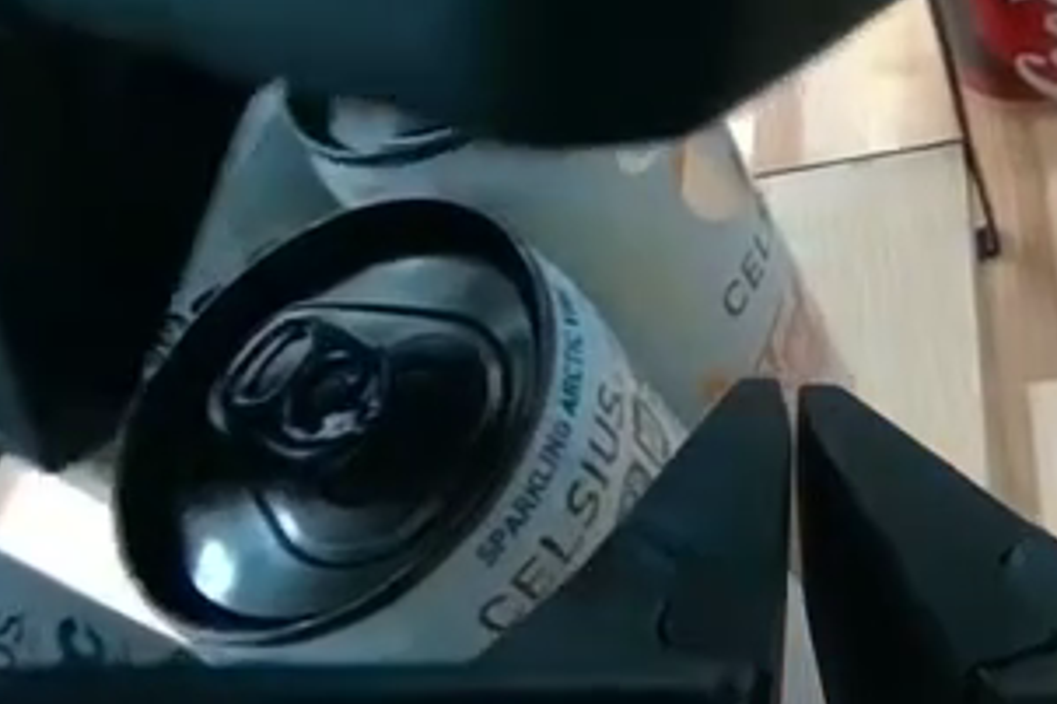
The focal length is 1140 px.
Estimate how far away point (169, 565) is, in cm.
11.9
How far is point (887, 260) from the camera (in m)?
0.300
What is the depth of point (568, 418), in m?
0.117
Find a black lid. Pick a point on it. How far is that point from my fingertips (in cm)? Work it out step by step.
Where the fingertips would meet: pixel (790, 429), depth ≈ 11.0 cm
Black lid: pixel (337, 401), depth ≈ 12.3 cm
Forward = object depth − fingertip depth = 12.3 − 11.0 = 1.3 cm
Right of the fingertips ≈ -4.8 cm
Down from the fingertips ≈ -0.1 cm
Total distance = √(forward² + right² + down²) = √(1.3² + (-4.8)² + (-0.1)²) = 5.0 cm
